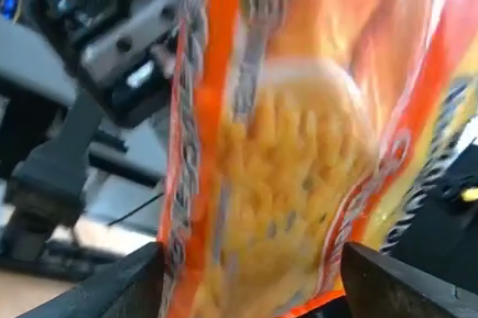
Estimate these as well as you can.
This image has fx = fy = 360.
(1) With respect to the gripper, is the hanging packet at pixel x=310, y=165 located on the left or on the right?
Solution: Right.
